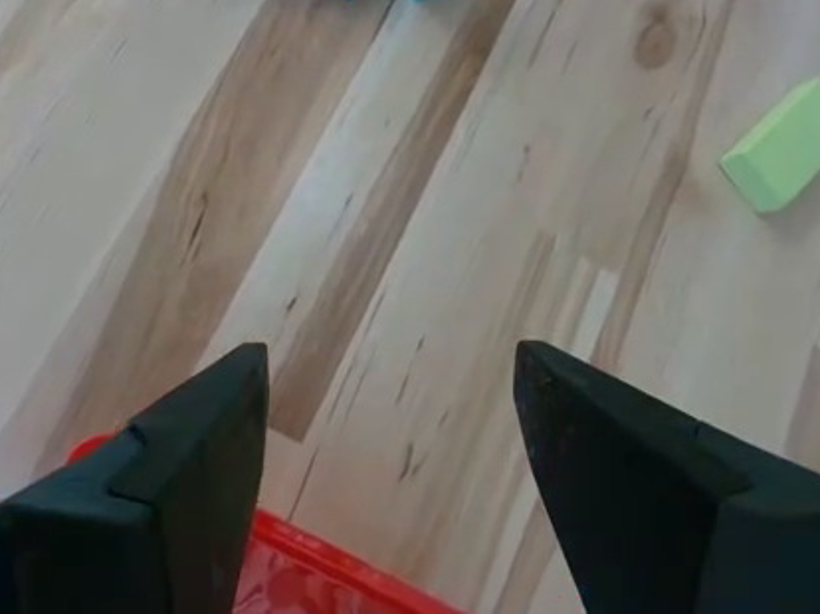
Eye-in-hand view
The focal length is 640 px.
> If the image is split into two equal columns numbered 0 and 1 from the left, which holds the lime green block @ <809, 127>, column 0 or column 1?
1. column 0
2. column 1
2
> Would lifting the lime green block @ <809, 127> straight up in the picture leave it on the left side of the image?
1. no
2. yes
1
